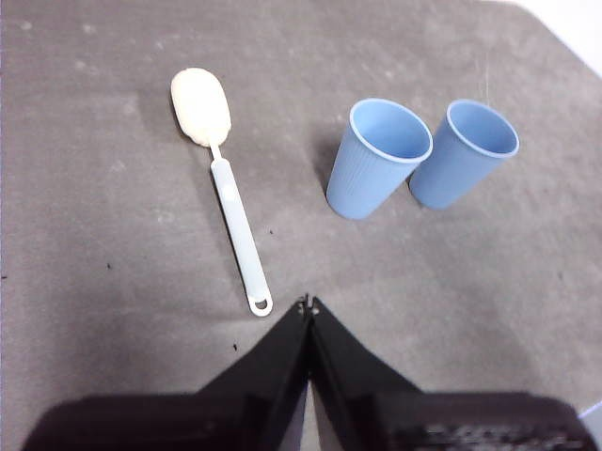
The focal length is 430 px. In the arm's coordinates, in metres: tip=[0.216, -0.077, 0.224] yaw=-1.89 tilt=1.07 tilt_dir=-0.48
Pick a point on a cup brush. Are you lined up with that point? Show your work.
Cup brush: pixel (230, 202)
Spot straight below the gripper: below the picture
Gap right in the picture ~ -0.021 m
Gap up in the picture ~ 0.203 m
Picture right, in the arm's axes = (cos(yaw), sin(yaw)) = (cos(-1.89), sin(-1.89)) = (-0.314, -0.949)
Picture up, in the arm's axes = (-sin(yaw), cos(yaw)) = (0.949, -0.314)
Move = gap right * picture right + gap up * picture up = -0.021 * (-0.314, -0.949) + 0.203 * (0.949, -0.314) = (0.199, -0.044) m
New position = tip + move = (0.216, -0.077) + (0.199, -0.044) = (0.415, -0.121) m
Length of the move = sqrt(0.199**2 + (-0.044)**2) = 0.204 m
Lined up (within 0.02 m)? 0.204 >= 0.02, so no
